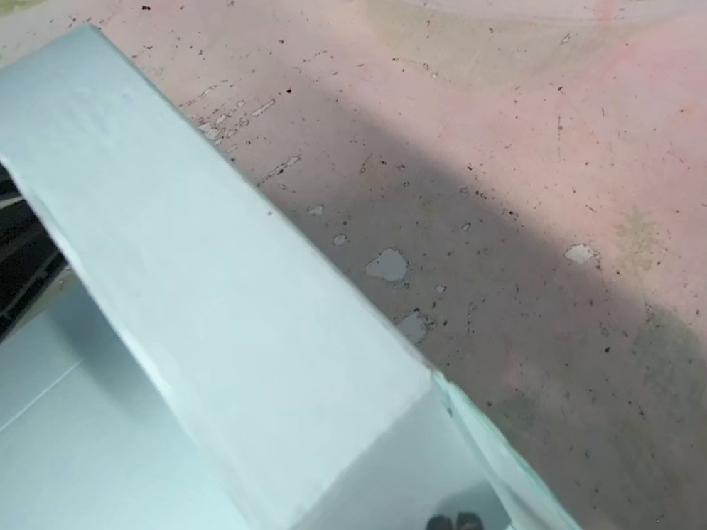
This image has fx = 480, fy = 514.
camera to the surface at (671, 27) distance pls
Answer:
264 mm
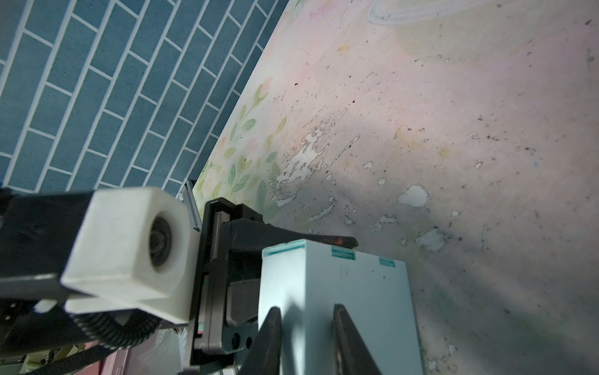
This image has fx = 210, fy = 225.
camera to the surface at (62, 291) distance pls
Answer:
64 mm
